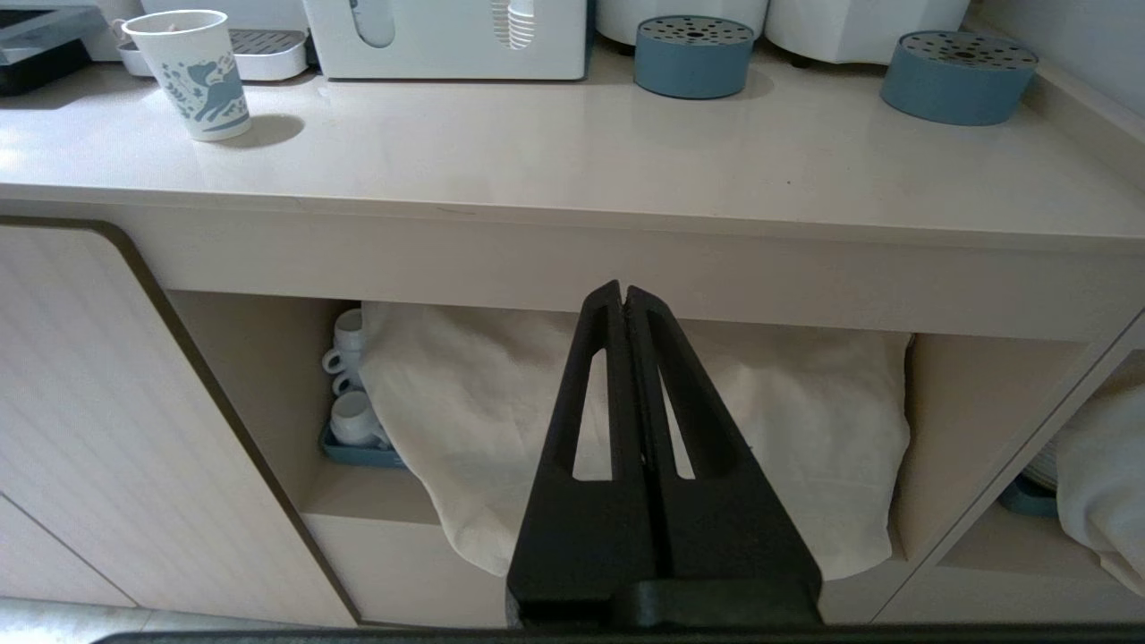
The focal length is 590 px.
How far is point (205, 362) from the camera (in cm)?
58.3
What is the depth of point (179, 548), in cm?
85.0
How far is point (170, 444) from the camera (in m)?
0.664
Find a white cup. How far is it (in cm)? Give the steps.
Location: (355, 426)
Edges: (341, 395), (365, 446)
Size in the image = sqrt((365 - 341)^2 + (446 - 395)^2) = 56 px
Physical size: about 7.9 cm
Depth = focal length * physical size / size in the image = 590 * 7.9 / 56 = 83.2 cm
